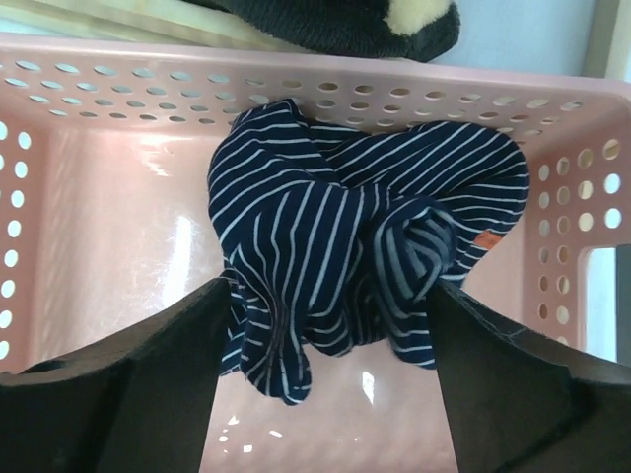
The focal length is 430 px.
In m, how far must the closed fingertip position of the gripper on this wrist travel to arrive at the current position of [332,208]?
0.029

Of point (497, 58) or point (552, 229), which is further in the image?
point (497, 58)

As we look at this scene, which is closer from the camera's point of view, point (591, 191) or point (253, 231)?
point (253, 231)

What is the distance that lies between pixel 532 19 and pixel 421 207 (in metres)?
0.185

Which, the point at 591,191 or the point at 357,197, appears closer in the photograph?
the point at 357,197

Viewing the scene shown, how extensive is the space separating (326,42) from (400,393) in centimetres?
18.0

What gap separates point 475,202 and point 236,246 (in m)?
0.114

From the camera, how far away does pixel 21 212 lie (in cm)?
21.6

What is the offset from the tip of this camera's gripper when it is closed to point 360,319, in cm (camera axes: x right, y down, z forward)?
(1.3, 1.4, 1.0)

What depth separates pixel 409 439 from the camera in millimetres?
230

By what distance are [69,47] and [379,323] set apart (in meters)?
0.154

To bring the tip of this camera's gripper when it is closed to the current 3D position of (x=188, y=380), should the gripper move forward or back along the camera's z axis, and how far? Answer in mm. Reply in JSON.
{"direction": "back", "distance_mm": 42}

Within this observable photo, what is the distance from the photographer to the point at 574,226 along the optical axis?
196 millimetres

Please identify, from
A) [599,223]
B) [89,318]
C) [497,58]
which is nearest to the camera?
[599,223]

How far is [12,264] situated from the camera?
0.213 meters

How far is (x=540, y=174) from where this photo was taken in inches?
8.63

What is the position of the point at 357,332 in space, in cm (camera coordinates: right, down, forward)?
(1.6, 3.6, 16.0)

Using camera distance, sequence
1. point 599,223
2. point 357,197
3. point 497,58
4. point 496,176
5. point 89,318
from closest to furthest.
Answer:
point 357,197, point 599,223, point 496,176, point 89,318, point 497,58

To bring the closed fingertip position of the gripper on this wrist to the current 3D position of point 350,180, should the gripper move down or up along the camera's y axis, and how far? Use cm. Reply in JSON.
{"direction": "up", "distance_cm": 4.4}

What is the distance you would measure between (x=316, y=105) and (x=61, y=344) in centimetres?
18.2

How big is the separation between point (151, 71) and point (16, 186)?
0.100m

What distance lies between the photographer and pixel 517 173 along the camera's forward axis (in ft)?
0.663

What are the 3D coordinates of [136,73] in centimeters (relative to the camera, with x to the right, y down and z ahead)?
(-7.2, -6.6, 17.4)

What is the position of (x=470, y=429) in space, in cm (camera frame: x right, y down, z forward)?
(3.8, 4.7, 10.1)

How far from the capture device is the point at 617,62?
0.231 meters

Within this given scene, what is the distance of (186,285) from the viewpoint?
0.233 meters

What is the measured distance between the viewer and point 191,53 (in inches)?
6.32
